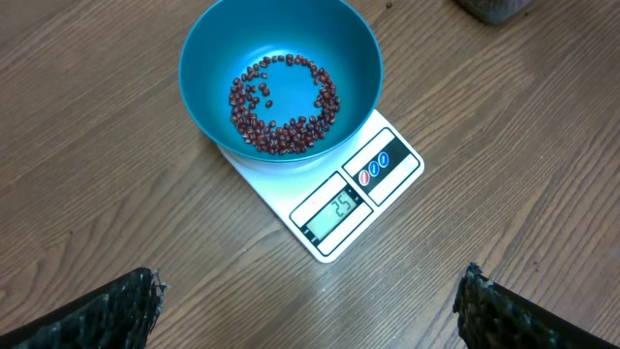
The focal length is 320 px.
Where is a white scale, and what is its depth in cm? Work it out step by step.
Pixel: (327, 193)
Edges: (272, 209), (377, 113)
Size in the image = √((377 − 272)² + (209 − 113)²) = 142 px
Actual size ≈ 14.9 cm
Distance = focal length × actual size / size in the image = 320 × 14.9 / 142 = 33.6 cm
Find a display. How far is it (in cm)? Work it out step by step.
Pixel: (322, 224)
Edges: (313, 233), (350, 196)
Size in the image = √((350 − 313)² + (233 − 196)²) = 52 px
Actual size ≈ 5.1 cm
Distance = focal length × actual size / size in the image = 320 × 5.1 / 52 = 31.4 cm
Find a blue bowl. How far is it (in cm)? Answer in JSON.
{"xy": [246, 29], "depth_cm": 29.8}
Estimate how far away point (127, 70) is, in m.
0.364
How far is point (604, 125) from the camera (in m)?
0.368
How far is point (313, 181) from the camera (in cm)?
31.3
